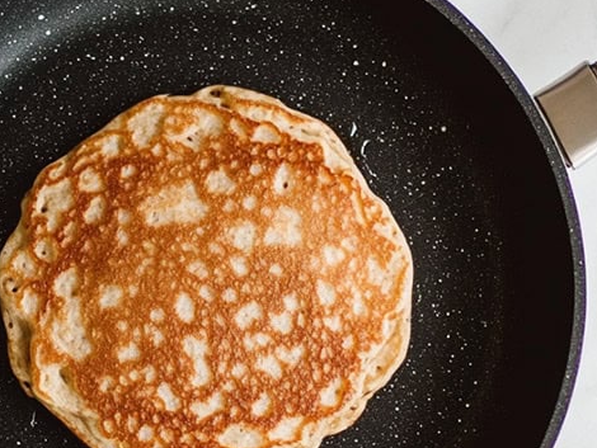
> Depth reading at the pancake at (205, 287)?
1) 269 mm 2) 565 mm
2
